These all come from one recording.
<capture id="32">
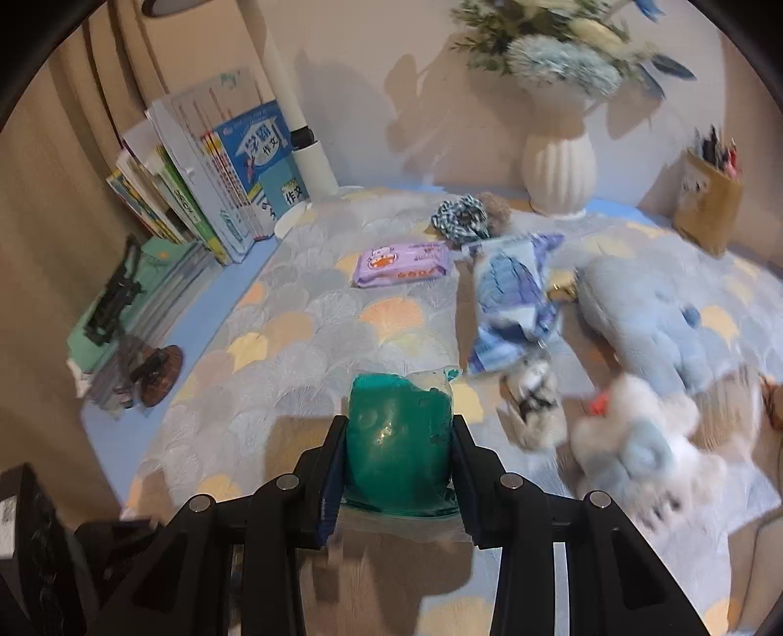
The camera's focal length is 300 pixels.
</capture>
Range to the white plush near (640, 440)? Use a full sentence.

The white plush near (640, 440) sits 9.6 centimetres from the camera.

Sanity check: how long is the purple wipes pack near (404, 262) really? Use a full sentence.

The length of the purple wipes pack near (404, 262) is about 9.3 centimetres.

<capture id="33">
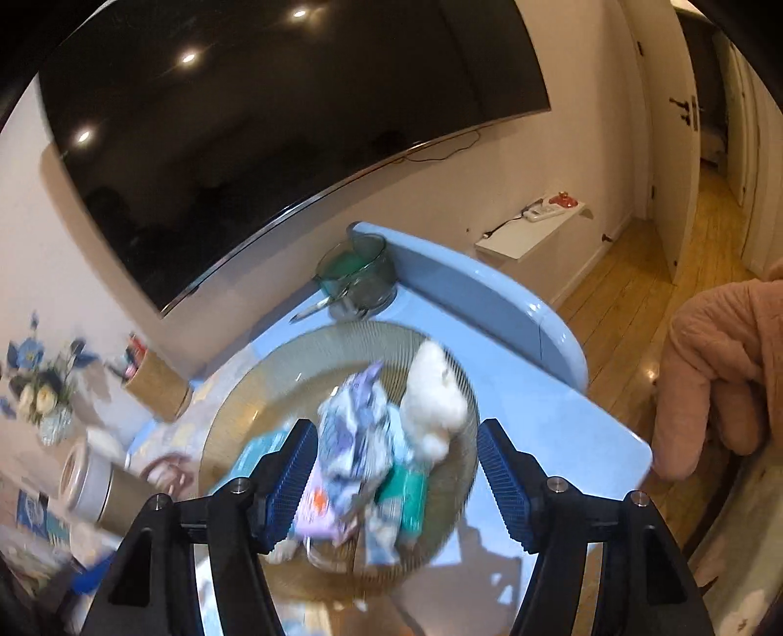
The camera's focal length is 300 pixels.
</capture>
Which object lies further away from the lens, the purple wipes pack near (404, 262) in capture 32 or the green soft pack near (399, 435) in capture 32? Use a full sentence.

Seen from the camera, of the purple wipes pack near (404, 262) in capture 32 and the green soft pack near (399, 435) in capture 32 the further one is the purple wipes pack.

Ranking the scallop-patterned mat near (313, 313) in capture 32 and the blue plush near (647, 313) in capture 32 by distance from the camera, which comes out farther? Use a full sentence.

Measured from the camera, the farther of the scallop-patterned mat near (313, 313) in capture 32 and the blue plush near (647, 313) in capture 32 is the scallop-patterned mat.

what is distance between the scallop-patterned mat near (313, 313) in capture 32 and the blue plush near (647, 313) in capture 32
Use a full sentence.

The distance separating the scallop-patterned mat near (313, 313) in capture 32 and the blue plush near (647, 313) in capture 32 is roughly 27.0 centimetres.

